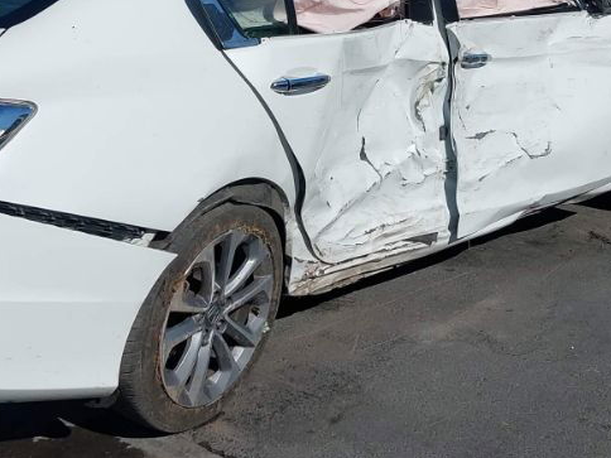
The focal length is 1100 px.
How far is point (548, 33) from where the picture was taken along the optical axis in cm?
468

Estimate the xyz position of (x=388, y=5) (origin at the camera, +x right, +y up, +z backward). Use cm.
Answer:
(31, 83, -409)

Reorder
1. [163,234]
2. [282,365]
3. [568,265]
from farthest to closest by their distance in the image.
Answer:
[568,265] > [282,365] > [163,234]

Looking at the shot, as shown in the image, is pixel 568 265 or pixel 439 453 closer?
pixel 439 453

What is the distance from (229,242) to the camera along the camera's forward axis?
3426 mm

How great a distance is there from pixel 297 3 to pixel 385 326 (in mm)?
1351

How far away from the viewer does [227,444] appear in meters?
3.46

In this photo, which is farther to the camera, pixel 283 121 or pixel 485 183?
pixel 485 183

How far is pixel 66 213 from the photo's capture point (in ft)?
9.26

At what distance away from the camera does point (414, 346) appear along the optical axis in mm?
4209

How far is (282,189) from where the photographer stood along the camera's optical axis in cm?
357

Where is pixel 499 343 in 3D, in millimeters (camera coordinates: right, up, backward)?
(727, -431, -4266)

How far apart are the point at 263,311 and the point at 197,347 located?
0.34 m

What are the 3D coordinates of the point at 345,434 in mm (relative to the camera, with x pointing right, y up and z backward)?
(122, -649, -3545)

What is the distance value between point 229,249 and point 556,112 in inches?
76.1

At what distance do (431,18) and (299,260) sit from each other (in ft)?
3.51

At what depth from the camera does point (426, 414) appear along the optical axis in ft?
12.2

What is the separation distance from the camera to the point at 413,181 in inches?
163

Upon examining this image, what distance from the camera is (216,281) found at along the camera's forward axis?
3442mm

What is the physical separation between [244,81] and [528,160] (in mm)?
1722

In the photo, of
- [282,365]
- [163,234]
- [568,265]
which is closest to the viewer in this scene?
[163,234]

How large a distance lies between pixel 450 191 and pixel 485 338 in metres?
0.58

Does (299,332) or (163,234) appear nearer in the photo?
(163,234)
